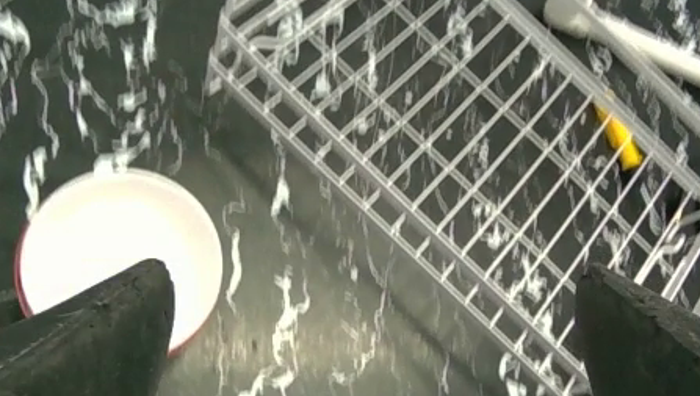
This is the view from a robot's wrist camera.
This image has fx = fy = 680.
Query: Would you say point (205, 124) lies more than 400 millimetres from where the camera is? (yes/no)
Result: yes
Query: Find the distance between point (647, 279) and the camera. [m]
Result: roughly 0.626 metres
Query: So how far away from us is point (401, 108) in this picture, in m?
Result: roughly 0.604 metres
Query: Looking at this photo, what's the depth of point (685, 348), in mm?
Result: roughly 93 millimetres
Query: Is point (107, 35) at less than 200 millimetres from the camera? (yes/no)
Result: no
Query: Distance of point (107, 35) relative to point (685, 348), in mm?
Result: roughly 530 millimetres
